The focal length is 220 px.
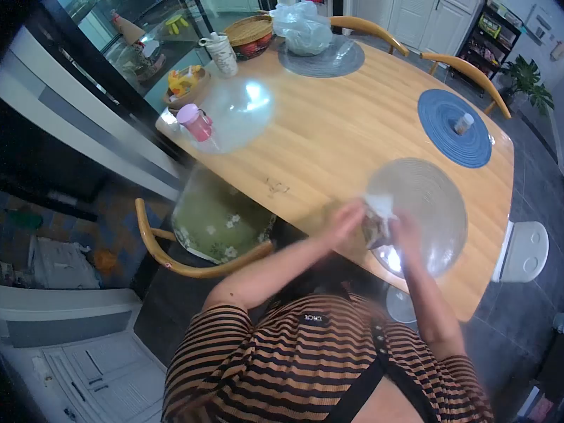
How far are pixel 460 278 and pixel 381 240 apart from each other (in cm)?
34.9

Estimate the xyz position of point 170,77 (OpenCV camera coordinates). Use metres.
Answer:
(-0.423, -0.491, 0.618)

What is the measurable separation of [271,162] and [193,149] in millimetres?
282

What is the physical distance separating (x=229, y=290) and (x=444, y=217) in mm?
581

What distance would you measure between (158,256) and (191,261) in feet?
2.02

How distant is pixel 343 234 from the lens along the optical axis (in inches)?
14.67

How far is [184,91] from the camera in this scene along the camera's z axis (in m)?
0.68

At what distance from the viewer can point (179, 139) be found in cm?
68.7

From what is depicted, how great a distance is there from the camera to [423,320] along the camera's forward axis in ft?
1.00

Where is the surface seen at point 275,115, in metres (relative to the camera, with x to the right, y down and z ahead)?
(-0.024, -0.301, 0.641)

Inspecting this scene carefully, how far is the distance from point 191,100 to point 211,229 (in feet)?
1.77

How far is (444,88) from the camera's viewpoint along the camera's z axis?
0.59 meters

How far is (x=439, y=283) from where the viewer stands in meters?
0.46

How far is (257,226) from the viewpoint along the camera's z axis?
2.920 ft

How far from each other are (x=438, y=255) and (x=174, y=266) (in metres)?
0.76

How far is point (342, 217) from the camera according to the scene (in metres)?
0.38

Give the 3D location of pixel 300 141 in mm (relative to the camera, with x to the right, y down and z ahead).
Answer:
(53, -203, 605)

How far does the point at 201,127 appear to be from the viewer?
26.35 inches
